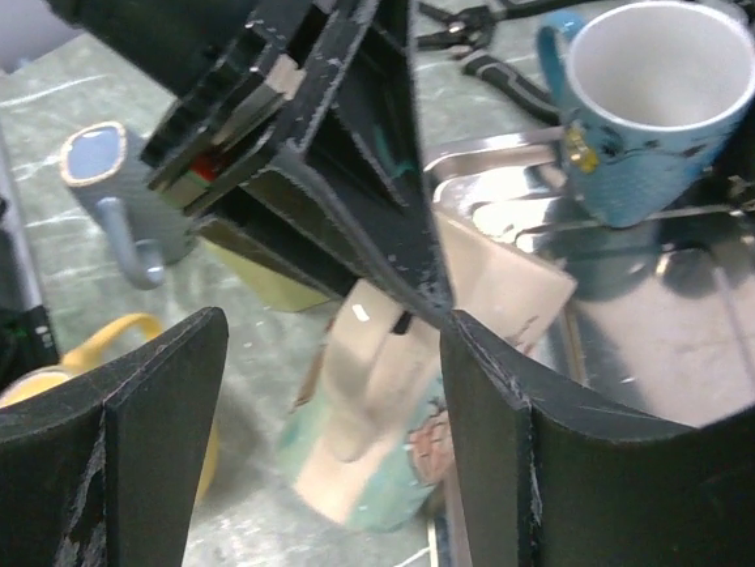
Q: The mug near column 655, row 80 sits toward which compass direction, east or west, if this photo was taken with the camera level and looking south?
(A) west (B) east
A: A
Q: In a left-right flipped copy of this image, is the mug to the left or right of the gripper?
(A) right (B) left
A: B
